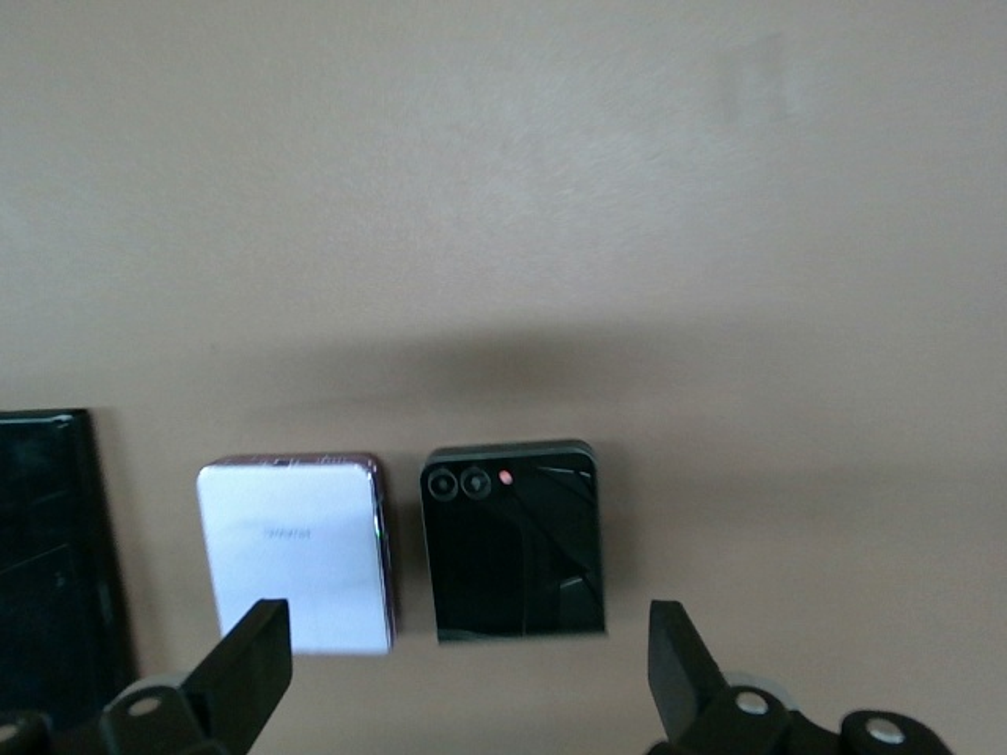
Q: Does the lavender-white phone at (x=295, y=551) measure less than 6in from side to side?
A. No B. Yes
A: B.
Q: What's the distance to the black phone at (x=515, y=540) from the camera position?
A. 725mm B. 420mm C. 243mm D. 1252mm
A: C.
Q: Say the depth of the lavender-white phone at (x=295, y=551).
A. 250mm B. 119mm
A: A.
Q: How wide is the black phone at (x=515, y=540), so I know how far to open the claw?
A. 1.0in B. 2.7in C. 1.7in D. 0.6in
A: B.
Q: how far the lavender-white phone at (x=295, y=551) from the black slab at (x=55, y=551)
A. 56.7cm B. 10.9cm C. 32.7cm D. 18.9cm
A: B.
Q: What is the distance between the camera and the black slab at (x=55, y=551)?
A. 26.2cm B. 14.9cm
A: A.
